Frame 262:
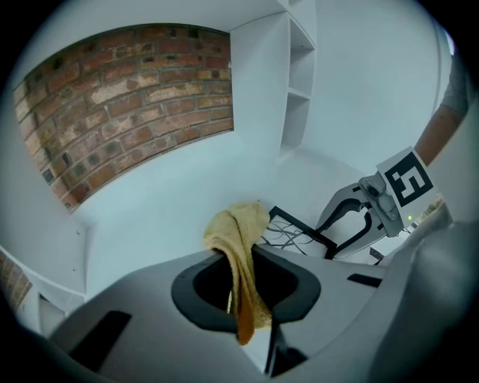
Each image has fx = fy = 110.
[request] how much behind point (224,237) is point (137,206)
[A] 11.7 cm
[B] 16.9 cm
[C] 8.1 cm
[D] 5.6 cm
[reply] B
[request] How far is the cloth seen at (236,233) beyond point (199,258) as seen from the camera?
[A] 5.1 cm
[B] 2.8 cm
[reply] B
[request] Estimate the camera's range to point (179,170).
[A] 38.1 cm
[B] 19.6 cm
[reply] A
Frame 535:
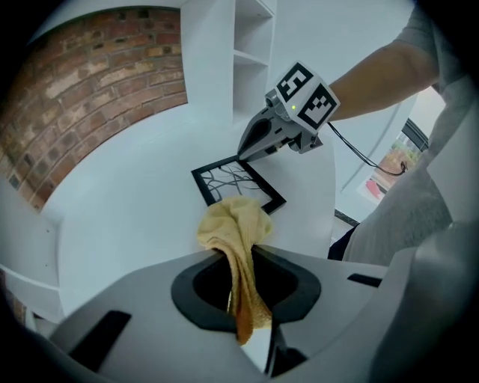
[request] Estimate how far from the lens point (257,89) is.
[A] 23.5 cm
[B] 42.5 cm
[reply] B
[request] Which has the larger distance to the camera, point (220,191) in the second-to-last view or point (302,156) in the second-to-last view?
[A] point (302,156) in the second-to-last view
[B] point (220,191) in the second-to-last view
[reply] A
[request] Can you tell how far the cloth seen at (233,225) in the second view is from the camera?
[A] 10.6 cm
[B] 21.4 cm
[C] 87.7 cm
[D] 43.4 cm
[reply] A
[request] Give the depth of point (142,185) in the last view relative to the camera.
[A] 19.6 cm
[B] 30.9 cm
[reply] A
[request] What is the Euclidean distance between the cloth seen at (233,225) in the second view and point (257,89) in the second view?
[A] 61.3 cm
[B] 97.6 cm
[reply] A
